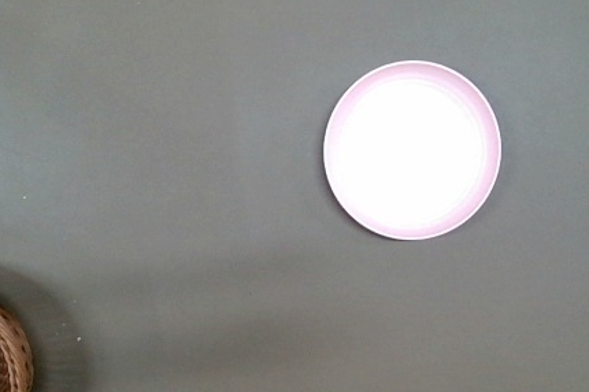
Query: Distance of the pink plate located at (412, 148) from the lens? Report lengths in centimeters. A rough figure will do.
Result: ~60 cm
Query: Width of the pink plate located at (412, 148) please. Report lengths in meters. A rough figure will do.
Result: ~0.19 m
